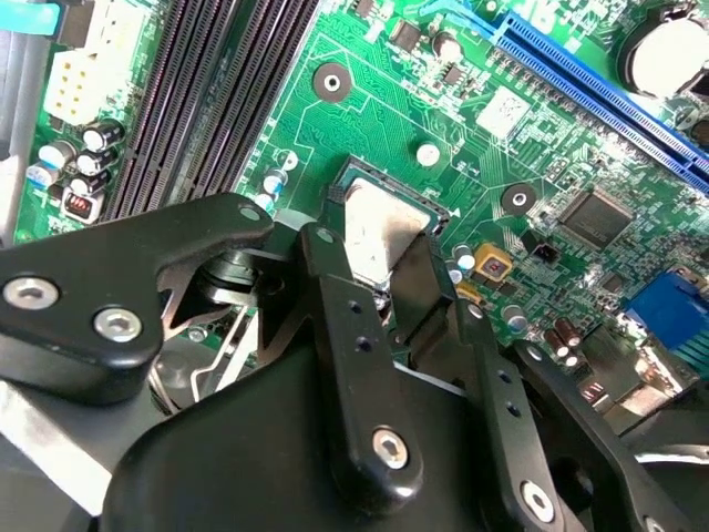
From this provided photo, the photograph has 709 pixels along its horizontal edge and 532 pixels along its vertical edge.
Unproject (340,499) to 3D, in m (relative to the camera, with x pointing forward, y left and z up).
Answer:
(0.061, 0.002, -0.033)

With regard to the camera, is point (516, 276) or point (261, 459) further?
point (516, 276)

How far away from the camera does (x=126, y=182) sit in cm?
15.0

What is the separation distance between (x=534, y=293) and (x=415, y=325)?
7.0cm

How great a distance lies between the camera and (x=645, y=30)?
0.400ft

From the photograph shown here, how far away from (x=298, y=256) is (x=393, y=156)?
5.9cm

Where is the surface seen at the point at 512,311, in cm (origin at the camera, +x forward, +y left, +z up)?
(17.4, -6.4, -1.9)

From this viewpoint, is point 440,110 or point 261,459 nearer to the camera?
point 261,459

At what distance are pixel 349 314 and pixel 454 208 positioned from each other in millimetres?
84

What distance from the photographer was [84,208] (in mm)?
154

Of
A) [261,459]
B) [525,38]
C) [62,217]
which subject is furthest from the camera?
[62,217]

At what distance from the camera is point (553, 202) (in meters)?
0.15

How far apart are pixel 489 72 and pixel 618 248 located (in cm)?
8.4

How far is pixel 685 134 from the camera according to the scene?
0.460 feet

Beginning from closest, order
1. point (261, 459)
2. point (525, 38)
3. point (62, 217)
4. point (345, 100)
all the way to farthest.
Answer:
point (261, 459) → point (525, 38) → point (345, 100) → point (62, 217)

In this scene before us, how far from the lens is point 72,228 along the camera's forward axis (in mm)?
166

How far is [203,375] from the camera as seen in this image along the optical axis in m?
0.17

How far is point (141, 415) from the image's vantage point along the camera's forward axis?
6.8 cm

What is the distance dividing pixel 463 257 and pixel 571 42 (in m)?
0.07

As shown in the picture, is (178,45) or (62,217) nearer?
(178,45)

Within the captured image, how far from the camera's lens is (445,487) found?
0.07 m

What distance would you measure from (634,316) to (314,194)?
135mm

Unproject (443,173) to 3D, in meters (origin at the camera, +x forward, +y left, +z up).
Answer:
(0.150, -0.031, 0.031)
